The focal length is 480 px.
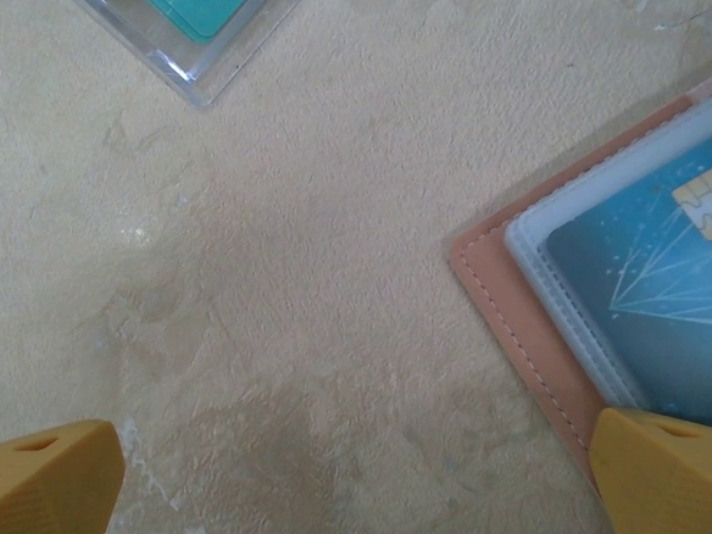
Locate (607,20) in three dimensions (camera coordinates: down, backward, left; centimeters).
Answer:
(-5.9, -11.3, -6.0)

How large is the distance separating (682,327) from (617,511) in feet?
0.12

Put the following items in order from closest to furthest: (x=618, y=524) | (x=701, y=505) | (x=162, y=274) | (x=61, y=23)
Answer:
(x=701, y=505) < (x=618, y=524) < (x=162, y=274) < (x=61, y=23)

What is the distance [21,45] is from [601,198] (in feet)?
0.63

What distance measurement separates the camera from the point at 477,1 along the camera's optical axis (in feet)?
0.40

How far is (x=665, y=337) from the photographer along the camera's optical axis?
90 mm

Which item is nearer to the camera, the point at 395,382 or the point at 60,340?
the point at 395,382

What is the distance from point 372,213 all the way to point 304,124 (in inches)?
1.28

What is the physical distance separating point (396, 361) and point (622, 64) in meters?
0.09

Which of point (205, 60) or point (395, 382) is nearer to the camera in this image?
point (395, 382)

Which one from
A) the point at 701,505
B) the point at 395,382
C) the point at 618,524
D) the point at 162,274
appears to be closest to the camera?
the point at 701,505

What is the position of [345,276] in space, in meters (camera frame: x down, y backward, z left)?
(0.002, -0.118, 0.003)

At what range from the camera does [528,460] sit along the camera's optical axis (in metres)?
0.10

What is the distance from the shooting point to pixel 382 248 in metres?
0.12

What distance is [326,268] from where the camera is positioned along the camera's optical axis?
0.393 feet

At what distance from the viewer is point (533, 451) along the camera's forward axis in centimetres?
10.1

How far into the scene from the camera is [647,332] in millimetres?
91

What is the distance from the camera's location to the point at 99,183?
0.14 metres

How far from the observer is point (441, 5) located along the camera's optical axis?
4.90 inches

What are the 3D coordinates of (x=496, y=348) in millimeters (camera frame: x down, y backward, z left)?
(18, -107, -31)

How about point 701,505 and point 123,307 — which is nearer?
point 701,505

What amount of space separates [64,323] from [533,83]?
0.474 feet

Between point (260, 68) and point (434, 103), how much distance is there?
52 mm
